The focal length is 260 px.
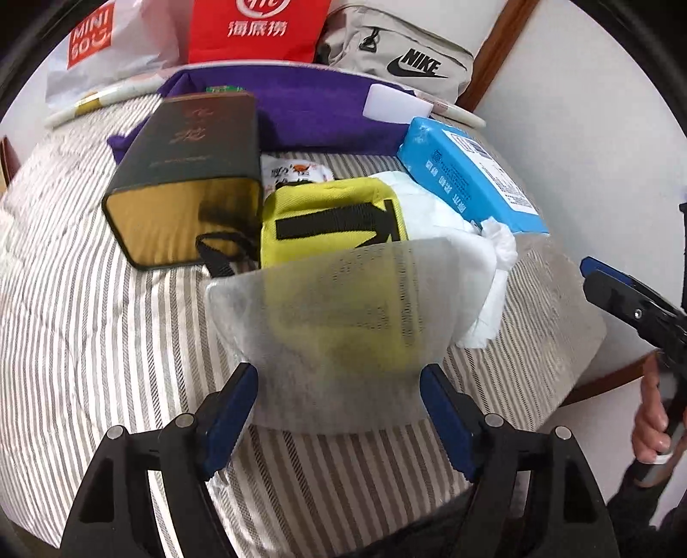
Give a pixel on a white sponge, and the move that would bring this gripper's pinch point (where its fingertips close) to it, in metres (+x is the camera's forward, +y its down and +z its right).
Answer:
(395,105), offset (0.133, -0.278, 0.071)

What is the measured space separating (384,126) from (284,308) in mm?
218

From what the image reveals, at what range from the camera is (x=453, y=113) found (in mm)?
424

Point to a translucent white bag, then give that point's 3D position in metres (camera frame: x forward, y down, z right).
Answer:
[339, 326], at (0.106, 0.012, 0.000)

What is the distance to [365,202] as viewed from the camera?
128mm

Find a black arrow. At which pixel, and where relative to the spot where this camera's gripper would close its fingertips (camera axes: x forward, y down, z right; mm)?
(333, 215), offset (-4, -76, -3)

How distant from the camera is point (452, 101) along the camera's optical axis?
43.0 cm

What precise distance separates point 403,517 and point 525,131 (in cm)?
80.2

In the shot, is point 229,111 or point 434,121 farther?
point 434,121

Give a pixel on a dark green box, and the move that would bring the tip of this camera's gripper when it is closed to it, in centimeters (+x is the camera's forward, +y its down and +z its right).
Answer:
[189,172], offset (-4.1, -8.8, -6.3)

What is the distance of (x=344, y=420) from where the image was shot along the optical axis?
0.119 m

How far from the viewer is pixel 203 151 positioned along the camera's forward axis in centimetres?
9.7

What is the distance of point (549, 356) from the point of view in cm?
19.7

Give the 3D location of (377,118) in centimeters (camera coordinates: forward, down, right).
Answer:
(28.3, -23.3, 4.9)

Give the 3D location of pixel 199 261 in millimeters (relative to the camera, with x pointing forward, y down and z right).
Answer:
(137, -21, -81)

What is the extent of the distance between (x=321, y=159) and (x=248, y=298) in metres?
0.179

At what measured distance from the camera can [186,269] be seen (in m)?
0.135

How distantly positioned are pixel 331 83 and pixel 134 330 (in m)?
0.410

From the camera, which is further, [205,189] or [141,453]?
[205,189]

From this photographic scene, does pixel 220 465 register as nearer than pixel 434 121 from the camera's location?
Yes

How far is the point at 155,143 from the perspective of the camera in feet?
0.306

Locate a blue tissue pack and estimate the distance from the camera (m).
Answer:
(468, 172), 0.180 m

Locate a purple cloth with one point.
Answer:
(309,112)
